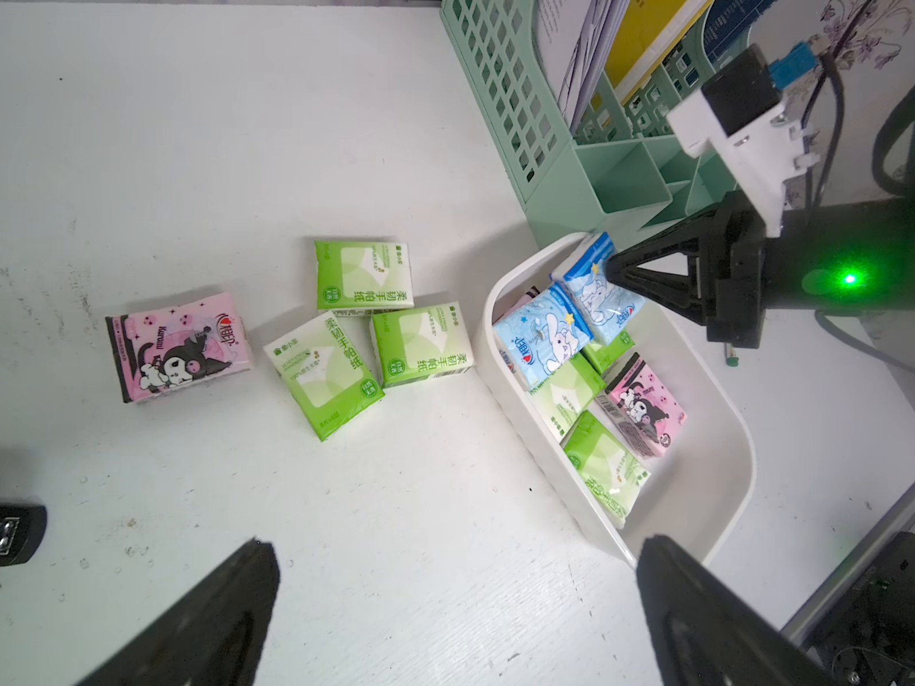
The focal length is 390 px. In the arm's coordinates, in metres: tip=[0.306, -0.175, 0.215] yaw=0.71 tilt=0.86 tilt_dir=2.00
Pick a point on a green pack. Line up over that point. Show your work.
Green pack: pixel (327, 377)
Spot straight below the gripper: (373, 510)
Error right in the picture ≈ -0.040 m
Error up in the picture ≈ 0.082 m
Picture right, in the arm's axes = (cos(yaw), sin(yaw)) = (cos(0.71), sin(0.71)) = (0.758, 0.652)
Picture up, in the arm's axes = (-sin(yaw), cos(yaw)) = (-0.652, 0.758)
Move = error right × picture right + error up × picture up = -0.040 × (0.758, 0.652) + 0.082 × (-0.652, 0.758) = (-0.084, 0.036) m
Target = tip + move = (0.306, -0.175) + (-0.084, 0.036) = (0.222, -0.139) m
Length of the move = √((-0.084)² + 0.036²) = 0.091 m
Lined up to begin with (within 0.02 m)? 0.091 ≥ 0.02, so no
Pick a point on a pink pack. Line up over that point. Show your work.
Pink pack: pixel (175, 346)
Spot straight below the gripper: (373, 510)
Error right in the picture ≈ -0.135 m
Error up in the picture ≈ 0.095 m
Picture right, in the arm's axes = (cos(yaw), sin(yaw)) = (cos(0.71), sin(0.71)) = (0.758, 0.652)
Picture up, in the arm's axes = (-sin(yaw), cos(yaw)) = (-0.652, 0.758)
Move = error right × picture right + error up × picture up = -0.135 × (0.758, 0.652) + 0.095 × (-0.652, 0.758) = (-0.164, -0.016) m
Target = tip + move = (0.306, -0.175) + (-0.164, -0.016) = (0.142, -0.191) m
Length of the move = √((-0.164)² + (-0.016)²) = 0.165 m
Lined up to begin with (within 0.02 m)? 0.165 ≥ 0.02, so no
